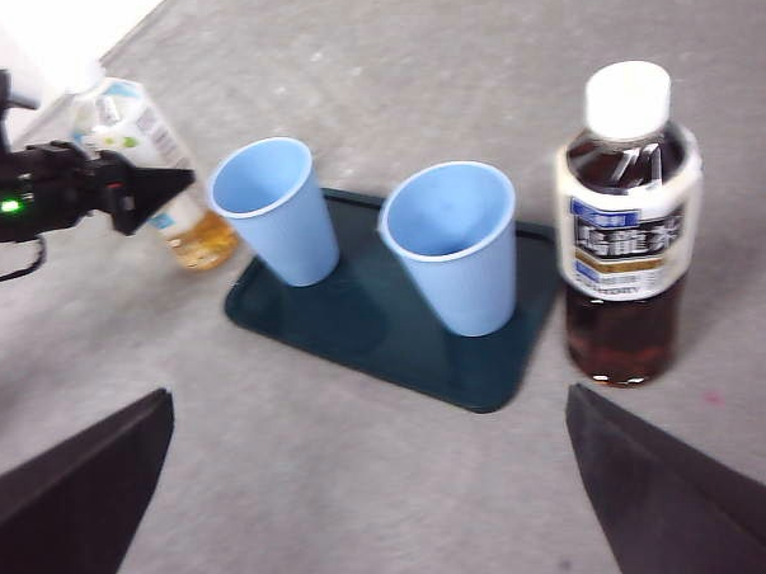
If this image were shown on a transparent display and viewed from its front, is the cup to the left or right of the bottle at (629, 174)? Answer: left
Suppose one were moved onto the camera's line of sight to the other, both keeping their distances. Which of the cup or the bottle at (629, 174) would be blocked? Answer: the cup
If a fog effect that thickens with distance were added to this image, which of the cup or the bottle at (629, 174) would look more washed out? Answer: the cup
If only the cup can be moved, which way, right or left, should it go in the camera image to line up with the gripper? Answer: left
